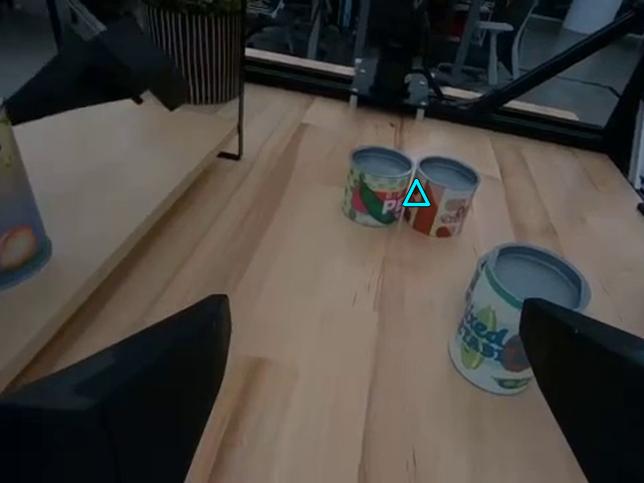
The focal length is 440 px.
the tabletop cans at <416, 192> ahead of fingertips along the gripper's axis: 0.320 meters
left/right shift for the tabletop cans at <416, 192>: right 0.057 meters
